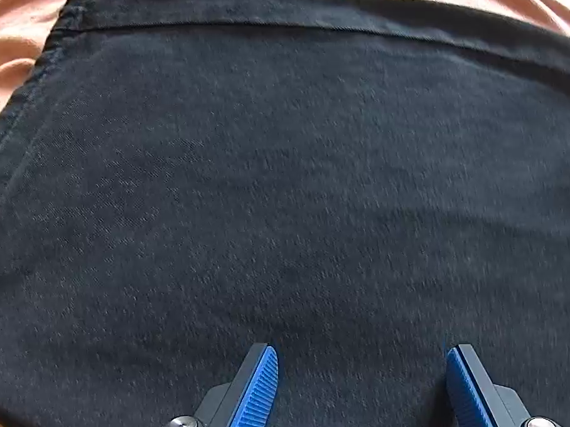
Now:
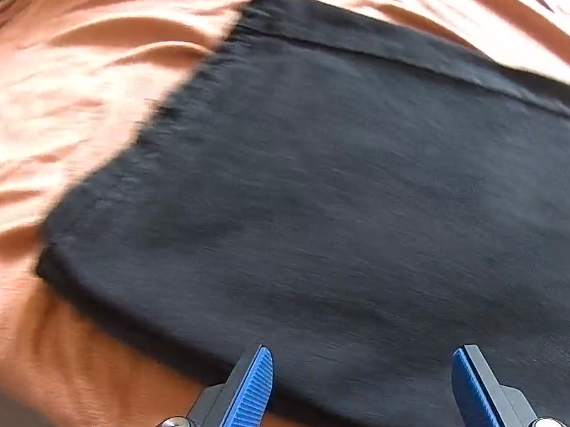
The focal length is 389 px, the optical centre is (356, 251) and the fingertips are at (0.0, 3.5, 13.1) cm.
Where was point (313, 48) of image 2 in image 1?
[130, 33]
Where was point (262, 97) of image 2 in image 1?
[67, 110]
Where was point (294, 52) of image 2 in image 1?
[108, 44]
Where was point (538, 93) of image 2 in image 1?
[408, 23]
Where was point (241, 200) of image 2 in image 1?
[39, 242]
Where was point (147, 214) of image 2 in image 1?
out of view
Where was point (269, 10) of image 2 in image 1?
[86, 3]
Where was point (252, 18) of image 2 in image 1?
[67, 17]
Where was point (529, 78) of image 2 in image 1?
[396, 6]
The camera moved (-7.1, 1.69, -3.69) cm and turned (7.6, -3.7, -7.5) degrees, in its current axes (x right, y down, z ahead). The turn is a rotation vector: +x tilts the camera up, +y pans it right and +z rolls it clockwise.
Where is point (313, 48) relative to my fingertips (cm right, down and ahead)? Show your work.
In image 1: (130, 33)
Lens distortion: too large to triangulate
Depth: about 22.0 cm
Right of the camera: about -2.7 cm
Down from the camera: about -12.8 cm
Offset = (right, down, depth) - fingertips = (-2.7, -12.8, 22.0) - (0.0, 3.5, 13.1) = (-2.7, -16.3, 8.9) cm
Is that point where the fingertips would close? no
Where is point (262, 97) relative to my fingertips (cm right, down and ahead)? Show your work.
In image 1: (67, 110)
Lens distortion: too large to triangulate
Depth: about 19.4 cm
Right of the camera: about -5.1 cm
Down from the camera: about -8.4 cm
Offset = (right, down, depth) - fingertips = (-5.1, -8.4, 19.4) - (0.0, 3.5, 13.1) = (-5.1, -11.9, 6.3) cm
Is that point where the fingertips would close? no
